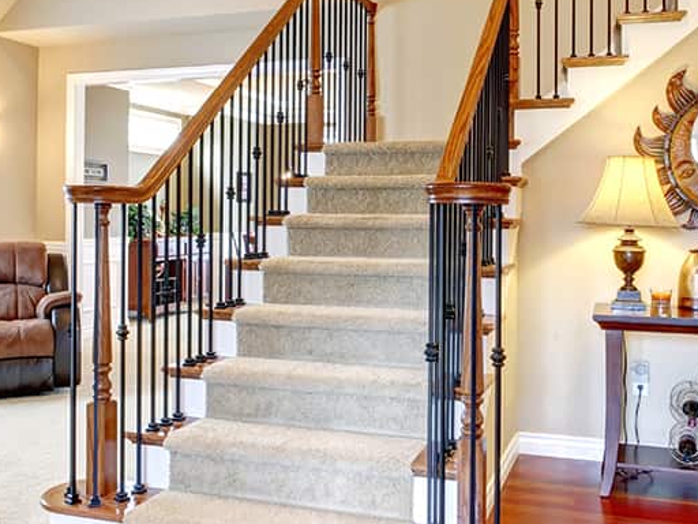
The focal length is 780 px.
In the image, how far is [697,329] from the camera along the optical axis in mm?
3078

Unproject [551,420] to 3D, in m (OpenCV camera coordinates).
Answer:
(0.98, 0.76, 3.80)

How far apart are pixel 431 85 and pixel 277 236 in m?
1.82

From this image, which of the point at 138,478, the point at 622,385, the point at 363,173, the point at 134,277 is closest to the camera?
the point at 138,478

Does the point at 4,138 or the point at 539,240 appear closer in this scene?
the point at 539,240

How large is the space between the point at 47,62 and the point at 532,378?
4.88 m

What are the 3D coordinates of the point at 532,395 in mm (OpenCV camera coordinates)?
(898, 641, 3821)

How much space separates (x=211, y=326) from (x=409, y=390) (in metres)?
0.87

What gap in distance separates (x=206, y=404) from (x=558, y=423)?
1.77m

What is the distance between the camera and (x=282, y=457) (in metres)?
2.62

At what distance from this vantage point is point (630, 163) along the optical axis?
11.0ft

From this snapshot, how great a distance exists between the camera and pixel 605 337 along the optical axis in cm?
333

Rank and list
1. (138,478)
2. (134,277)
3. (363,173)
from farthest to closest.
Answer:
(134,277)
(363,173)
(138,478)

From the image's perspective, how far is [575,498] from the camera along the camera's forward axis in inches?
126

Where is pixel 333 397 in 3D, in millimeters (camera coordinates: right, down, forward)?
(-53, 481, 2829)

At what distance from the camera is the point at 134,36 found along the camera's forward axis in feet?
20.0

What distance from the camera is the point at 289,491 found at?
2.64 meters

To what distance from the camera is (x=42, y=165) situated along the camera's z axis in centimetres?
652

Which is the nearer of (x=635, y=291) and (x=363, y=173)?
(x=635, y=291)

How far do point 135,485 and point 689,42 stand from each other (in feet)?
9.75

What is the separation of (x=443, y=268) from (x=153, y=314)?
41.1 inches

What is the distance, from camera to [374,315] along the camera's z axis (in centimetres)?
304

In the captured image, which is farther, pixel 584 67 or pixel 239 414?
pixel 584 67
